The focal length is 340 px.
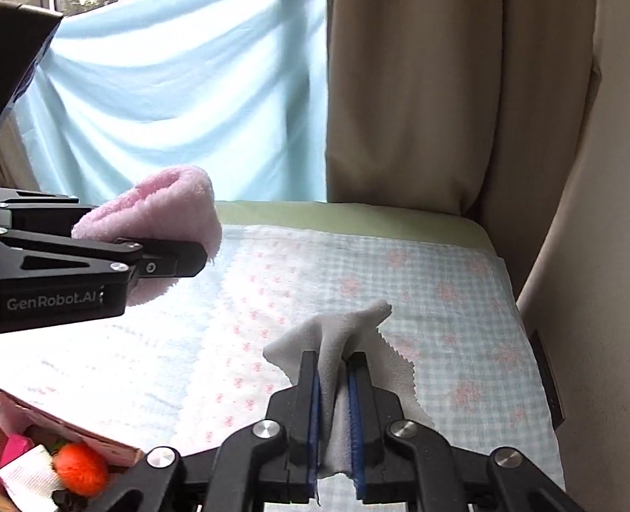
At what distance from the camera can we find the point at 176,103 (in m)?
0.90

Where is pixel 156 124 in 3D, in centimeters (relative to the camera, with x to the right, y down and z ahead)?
(-50.6, -42.6, 94.6)

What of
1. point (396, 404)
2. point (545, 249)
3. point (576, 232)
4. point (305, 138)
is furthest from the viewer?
point (305, 138)

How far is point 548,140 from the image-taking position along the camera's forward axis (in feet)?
1.90

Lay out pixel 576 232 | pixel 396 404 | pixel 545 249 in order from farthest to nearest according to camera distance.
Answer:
pixel 545 249 > pixel 576 232 > pixel 396 404

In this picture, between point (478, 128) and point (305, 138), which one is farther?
point (305, 138)

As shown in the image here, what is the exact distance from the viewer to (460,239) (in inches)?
27.22

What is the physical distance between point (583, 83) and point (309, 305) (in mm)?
720

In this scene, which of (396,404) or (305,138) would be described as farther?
(305,138)

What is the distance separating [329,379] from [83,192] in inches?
56.76

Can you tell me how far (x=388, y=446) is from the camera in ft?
0.23

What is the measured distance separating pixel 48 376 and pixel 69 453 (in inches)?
9.26

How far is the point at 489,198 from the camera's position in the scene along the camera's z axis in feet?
2.39

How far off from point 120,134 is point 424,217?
3.277 feet

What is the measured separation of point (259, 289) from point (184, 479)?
0.54 metres

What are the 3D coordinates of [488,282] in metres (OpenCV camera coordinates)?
(0.323, 0.046, 0.576)

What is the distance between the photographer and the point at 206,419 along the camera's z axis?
1.358 ft

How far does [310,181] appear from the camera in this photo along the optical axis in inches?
41.31

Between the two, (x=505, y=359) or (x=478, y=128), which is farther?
(x=478, y=128)

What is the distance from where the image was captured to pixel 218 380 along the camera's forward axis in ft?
1.52

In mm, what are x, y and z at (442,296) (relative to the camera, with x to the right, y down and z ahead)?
(222, 70, 559)

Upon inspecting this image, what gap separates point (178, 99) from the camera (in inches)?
35.14

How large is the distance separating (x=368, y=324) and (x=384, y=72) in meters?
0.65
